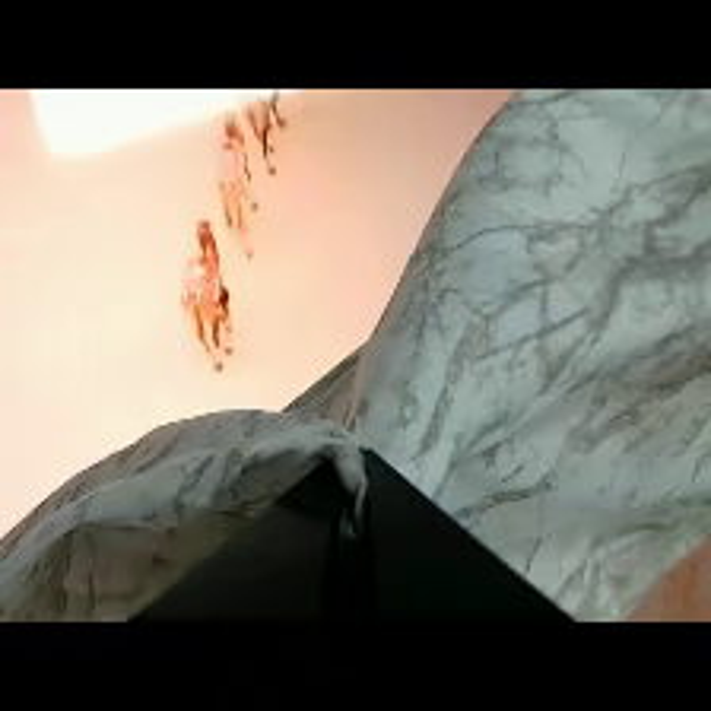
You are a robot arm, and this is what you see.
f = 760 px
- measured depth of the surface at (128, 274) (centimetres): 33.9
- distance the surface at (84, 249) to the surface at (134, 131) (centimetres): 5.8
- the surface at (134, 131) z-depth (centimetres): 34.0
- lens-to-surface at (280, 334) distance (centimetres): 35.6
